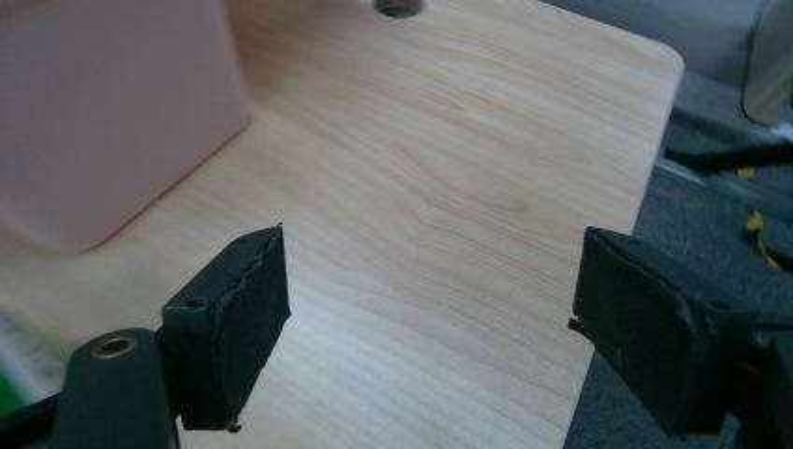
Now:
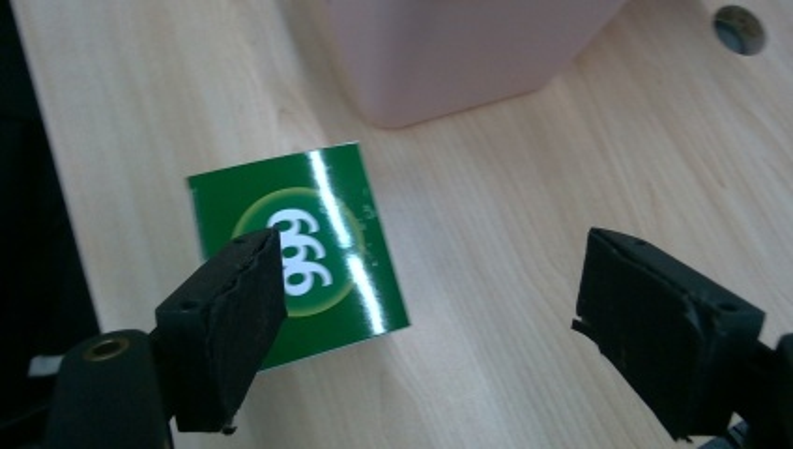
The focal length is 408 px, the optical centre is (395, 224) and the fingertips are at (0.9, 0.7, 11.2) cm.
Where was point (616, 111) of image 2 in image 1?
[330, 105]
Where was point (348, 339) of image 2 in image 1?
out of view
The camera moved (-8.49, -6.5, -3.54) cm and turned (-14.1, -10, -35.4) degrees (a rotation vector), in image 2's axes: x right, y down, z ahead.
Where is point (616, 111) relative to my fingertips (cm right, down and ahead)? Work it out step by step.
Same point in image 1: (330, 105)
Lens distortion: small
Without the rotation = (330, 105) rotated by (14.1, 10, 35.4) degrees = (517, -5)
Disparity in y = -5 - 111 = -116 px
Pixels from centre = -5 - 224 = -229 px
Depth = (focal length * move down - pixels from centre * move ahead) / disparity = (408 * (-6.5) - (-229) * (-3.54)) / (-116) = (-2652 - 810.66) / (-116) = -3462.66 / (-116) = 29.9 cm
Right of the camera = (x - centre x) * depth / focal length = (616 - 395) * 29.9 / 408 = 16.2 cm
Down from the camera = (y - centre y) * depth / focal length = (111 - 224) * 29.9 / 408 = -8.3 cm
From the fingertips = (right, down, depth) - fingertips = (16.2, -8.3, 29.9) - (0.9, 0.7, 11.2) = (15.3, -9.0, 18.7) cm
Between the fingers? no
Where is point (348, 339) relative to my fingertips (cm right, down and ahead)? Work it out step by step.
Same point in image 1: out of view, so can't triangulate
Depth ≈ 16.2 cm
Right of the camera = (x - centre x) * depth / focal length = (348 - 395) * 16.2 / 408 = -1.9 cm
Down from the camera = (y - centre y) * depth / focal length = (339 - 224) * 16.2 / 408 = 4.6 cm
From the fingertips = (right, down, depth) - fingertips = (-1.9, 4.6, 16.2) - (0.9, 0.7, 11.2) = (-2.8, 3.9, 5.0) cm
Between the fingers? no
